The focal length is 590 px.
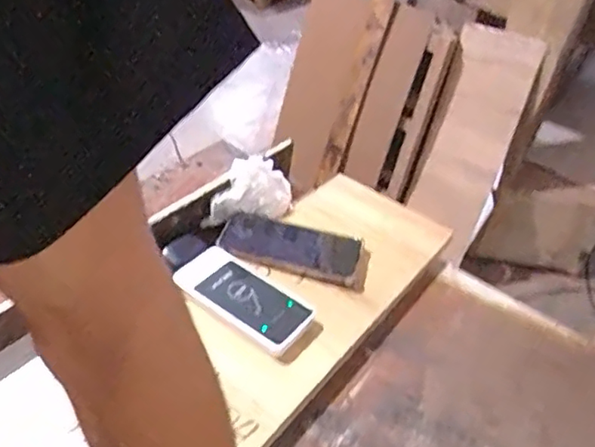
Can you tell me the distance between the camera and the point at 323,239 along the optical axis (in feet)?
2.416

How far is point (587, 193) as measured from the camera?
168.9 cm

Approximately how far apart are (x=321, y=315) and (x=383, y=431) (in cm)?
14.0

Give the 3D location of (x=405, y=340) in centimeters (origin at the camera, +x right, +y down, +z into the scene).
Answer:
(12.1, 13.1, 66.2)

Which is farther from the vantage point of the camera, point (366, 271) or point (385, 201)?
point (385, 201)

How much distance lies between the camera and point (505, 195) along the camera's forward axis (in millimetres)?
1835

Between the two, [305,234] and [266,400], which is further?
[305,234]

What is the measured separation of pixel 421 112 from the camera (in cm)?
174.5

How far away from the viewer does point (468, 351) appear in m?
0.669

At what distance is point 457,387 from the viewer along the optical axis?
62.2 centimetres

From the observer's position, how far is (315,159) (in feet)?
6.508

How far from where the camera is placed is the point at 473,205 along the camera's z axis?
1.848 metres

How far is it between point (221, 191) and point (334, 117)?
3.833ft

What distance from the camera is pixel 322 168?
1.963 m

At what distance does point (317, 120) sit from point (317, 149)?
9.4 centimetres

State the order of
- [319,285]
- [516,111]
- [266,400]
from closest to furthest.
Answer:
1. [266,400]
2. [319,285]
3. [516,111]

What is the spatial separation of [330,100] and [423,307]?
1260 millimetres

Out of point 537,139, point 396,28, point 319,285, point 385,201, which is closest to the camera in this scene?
point 319,285

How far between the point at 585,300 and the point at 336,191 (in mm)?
1391

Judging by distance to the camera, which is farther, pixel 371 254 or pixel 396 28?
pixel 396 28

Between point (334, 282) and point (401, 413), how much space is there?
0.166 m

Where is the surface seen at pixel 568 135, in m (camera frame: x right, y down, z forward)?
(0.943, -0.306, 2.064)

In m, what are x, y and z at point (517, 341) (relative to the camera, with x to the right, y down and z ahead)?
(0.253, 0.136, 0.683)
